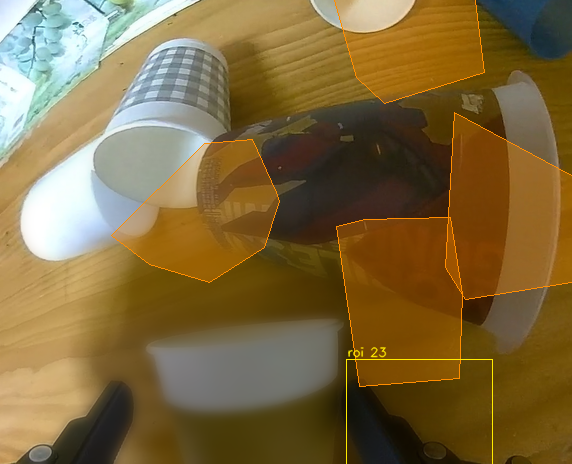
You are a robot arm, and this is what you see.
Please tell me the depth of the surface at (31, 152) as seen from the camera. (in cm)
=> 28.7
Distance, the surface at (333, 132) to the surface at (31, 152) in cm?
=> 36.2
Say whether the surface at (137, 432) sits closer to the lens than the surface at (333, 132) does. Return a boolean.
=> False
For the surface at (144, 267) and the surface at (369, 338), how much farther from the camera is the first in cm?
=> 4.8
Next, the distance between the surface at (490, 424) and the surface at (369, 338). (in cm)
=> 7.1
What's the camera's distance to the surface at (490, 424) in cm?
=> 10.6
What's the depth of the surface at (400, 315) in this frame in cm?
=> 13.4
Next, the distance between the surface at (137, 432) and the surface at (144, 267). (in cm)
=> 10.1
